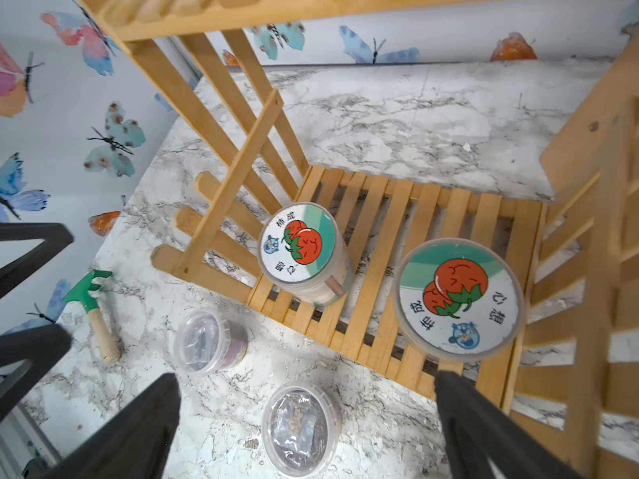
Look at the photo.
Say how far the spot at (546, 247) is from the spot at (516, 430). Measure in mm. 255
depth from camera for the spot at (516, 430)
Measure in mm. 73
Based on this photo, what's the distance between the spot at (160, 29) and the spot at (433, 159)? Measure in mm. 331
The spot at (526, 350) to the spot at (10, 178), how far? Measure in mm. 770
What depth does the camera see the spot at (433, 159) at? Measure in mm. 369
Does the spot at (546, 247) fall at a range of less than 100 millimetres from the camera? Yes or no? no
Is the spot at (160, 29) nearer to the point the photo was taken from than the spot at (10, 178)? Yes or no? yes
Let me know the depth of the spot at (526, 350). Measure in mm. 269
